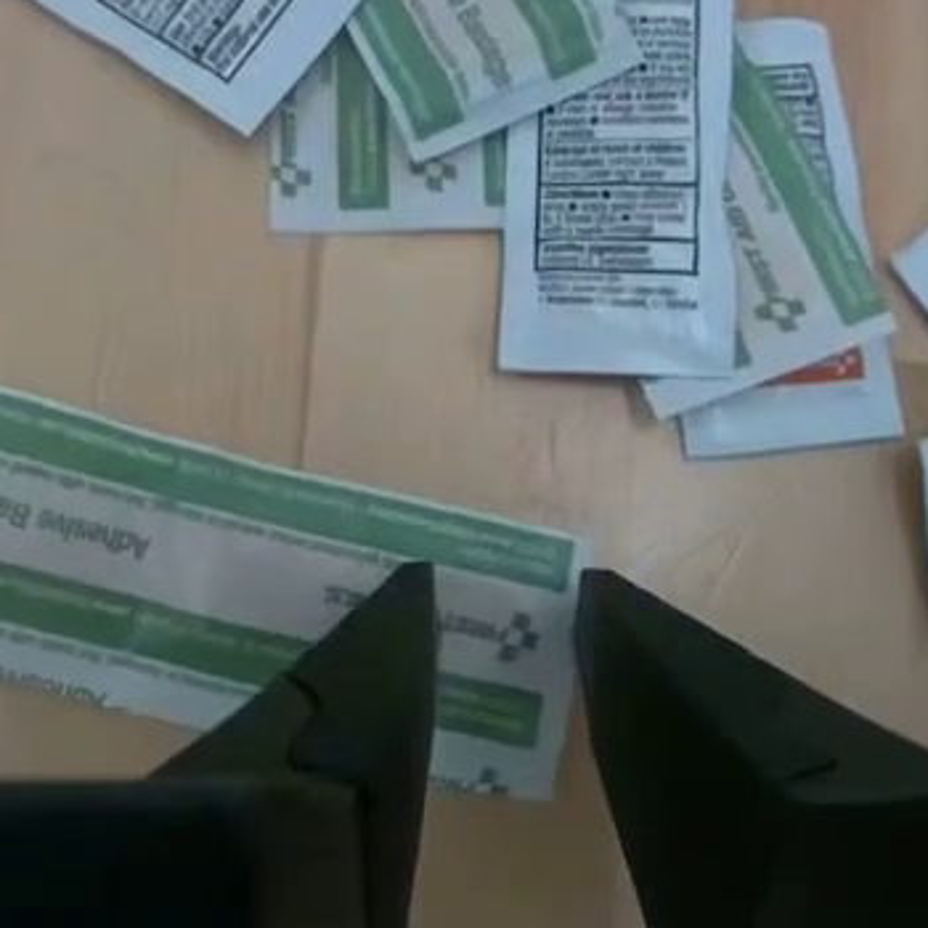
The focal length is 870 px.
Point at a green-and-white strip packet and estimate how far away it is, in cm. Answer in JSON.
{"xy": [110, 566], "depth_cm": 10.1}
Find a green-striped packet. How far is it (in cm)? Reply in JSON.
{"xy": [351, 186], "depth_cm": 10.7}
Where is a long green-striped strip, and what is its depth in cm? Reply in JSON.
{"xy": [72, 441], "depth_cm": 10.2}
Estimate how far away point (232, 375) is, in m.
0.104
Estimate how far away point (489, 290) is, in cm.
10.7
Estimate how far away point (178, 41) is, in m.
0.107
